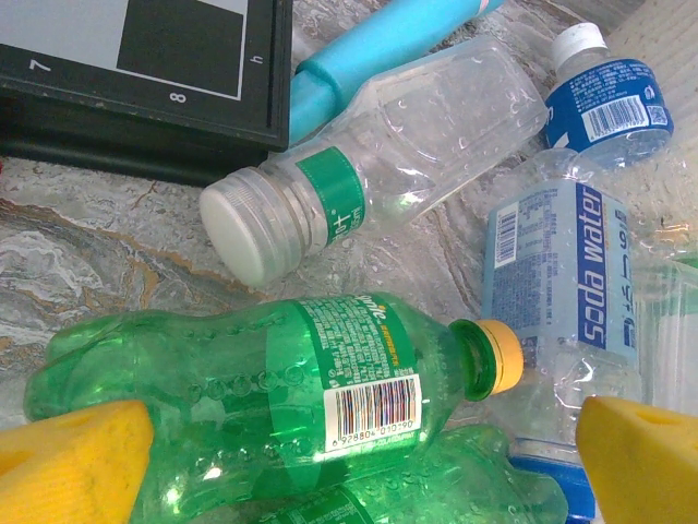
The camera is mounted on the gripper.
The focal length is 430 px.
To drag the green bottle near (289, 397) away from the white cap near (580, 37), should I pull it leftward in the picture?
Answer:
yes
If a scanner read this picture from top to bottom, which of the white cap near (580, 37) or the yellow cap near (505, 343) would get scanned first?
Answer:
the white cap
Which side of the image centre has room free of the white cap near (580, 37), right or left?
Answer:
left
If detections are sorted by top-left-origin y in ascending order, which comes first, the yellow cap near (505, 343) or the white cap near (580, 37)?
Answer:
the white cap
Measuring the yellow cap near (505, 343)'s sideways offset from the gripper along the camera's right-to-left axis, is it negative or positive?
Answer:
negative
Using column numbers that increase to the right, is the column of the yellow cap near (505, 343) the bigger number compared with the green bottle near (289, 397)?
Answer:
yes
